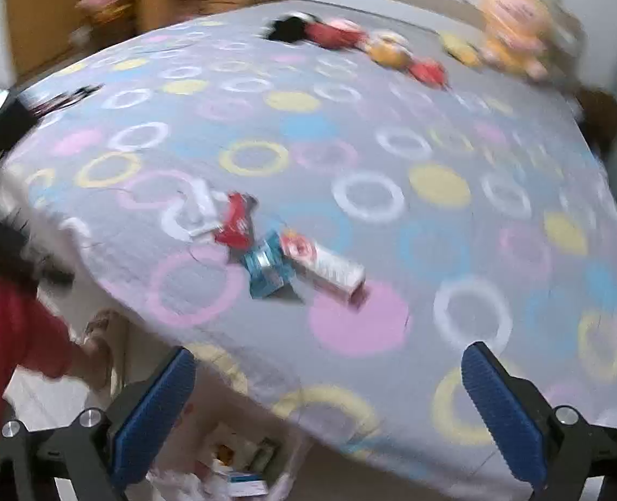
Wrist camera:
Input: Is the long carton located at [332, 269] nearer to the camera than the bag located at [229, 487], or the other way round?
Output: The long carton
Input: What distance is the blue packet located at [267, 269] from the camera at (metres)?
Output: 0.327 m
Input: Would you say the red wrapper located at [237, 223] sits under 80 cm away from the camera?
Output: Yes
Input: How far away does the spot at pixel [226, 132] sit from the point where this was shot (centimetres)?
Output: 54.8 cm
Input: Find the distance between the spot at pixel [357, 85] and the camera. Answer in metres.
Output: 0.763 m
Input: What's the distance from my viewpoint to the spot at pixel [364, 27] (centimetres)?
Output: 131.0 cm
